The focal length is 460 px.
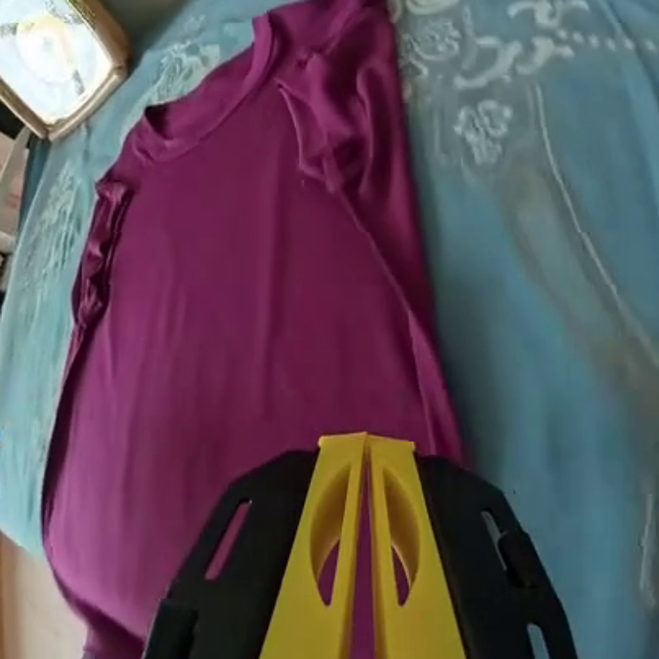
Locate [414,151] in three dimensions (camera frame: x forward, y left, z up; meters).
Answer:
(0.312, -0.056, 0.125)

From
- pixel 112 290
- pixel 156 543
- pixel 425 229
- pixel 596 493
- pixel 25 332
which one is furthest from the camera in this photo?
pixel 25 332

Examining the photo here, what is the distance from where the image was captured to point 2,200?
99.8 cm

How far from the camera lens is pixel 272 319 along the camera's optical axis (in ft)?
1.126

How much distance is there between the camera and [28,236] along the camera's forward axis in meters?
0.961

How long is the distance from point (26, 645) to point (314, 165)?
336.7cm

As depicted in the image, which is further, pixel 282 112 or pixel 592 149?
pixel 282 112

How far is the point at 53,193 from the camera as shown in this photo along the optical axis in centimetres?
91.6

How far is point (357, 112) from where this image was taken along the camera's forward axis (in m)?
0.361

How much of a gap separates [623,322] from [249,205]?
0.316 metres

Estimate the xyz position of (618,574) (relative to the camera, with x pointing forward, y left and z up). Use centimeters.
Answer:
(15.5, -12.8, -10.0)

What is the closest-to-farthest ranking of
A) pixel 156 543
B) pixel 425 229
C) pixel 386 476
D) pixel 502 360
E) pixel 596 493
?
pixel 386 476, pixel 596 493, pixel 502 360, pixel 425 229, pixel 156 543

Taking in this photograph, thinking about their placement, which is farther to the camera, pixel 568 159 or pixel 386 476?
pixel 568 159

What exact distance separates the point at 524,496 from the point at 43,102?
1.234 meters

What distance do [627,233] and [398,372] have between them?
5.75 inches

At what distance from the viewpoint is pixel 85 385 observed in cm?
53.1

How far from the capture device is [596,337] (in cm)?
20.2

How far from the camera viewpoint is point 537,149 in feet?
0.838

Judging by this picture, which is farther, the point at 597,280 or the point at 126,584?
the point at 126,584

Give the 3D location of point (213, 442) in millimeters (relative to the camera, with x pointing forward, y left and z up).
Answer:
(347, 92, -85)

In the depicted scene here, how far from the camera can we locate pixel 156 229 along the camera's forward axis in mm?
514

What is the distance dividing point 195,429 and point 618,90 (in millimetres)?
385
